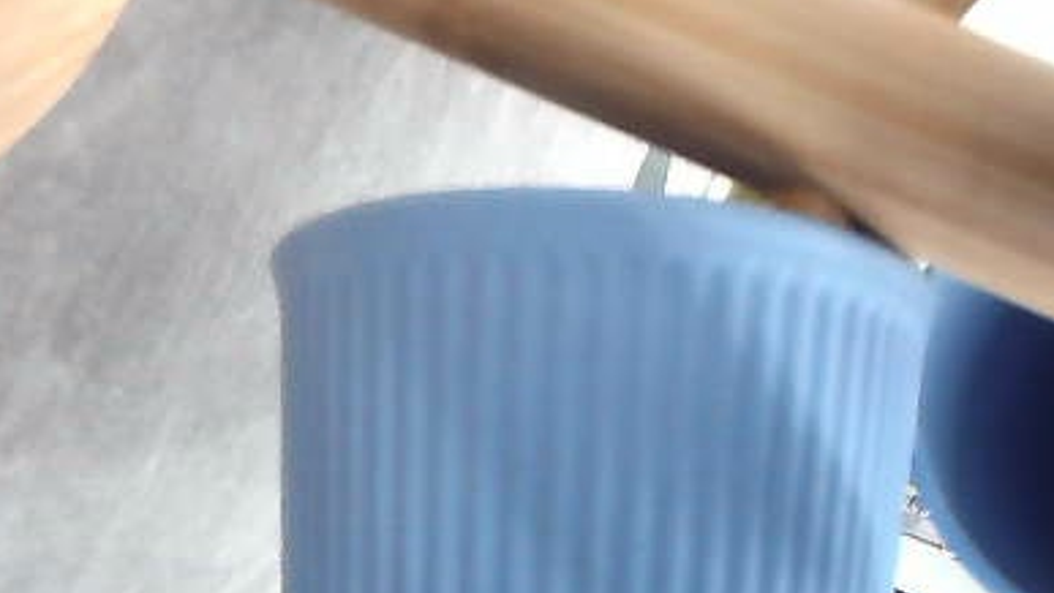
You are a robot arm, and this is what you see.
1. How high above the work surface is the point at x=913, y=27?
143 millimeters
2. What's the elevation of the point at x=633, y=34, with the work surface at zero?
115 millimeters
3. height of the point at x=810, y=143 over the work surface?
137 millimeters
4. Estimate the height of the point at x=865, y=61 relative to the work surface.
139 millimeters
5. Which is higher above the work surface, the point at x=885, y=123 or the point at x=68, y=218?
the point at x=885, y=123
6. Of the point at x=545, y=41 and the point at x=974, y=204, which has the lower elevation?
the point at x=545, y=41
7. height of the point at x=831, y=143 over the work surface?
139 millimeters
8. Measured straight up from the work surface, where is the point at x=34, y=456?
0 millimeters
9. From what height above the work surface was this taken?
144 millimeters
